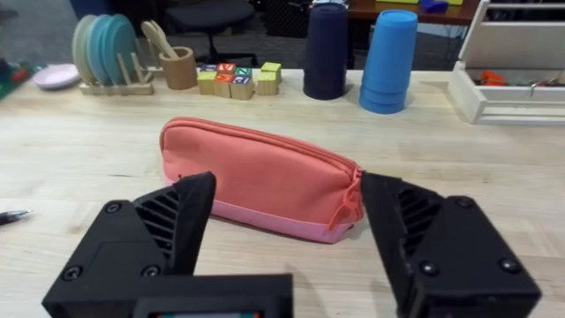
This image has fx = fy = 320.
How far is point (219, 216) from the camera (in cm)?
36.1
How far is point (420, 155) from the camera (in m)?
0.438
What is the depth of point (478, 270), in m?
0.108
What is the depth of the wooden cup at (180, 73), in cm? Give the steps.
True span ~ 7.8 cm
Edges: (174, 47), (184, 88)
Span in the image = sqrt((184 - 174)**2 + (88 - 47)**2) = 42 px
Distance = focal length * true span / span in the image = 320 * 7.8 / 42 = 59.4 cm
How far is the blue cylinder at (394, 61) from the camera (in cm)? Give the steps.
True span ~ 6.2 cm
Edges: (367, 57), (410, 64)
Span in the image = sqrt((410 - 367)**2 + (64 - 57)**2) = 44 px
Distance = focal length * true span / span in the image = 320 * 6.2 / 44 = 45.1 cm
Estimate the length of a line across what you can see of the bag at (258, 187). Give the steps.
True span ~ 9.7 cm
Edges: (249, 224), (271, 135)
Span in the image = sqrt((271 - 249)**2 + (224 - 135)**2) = 92 px
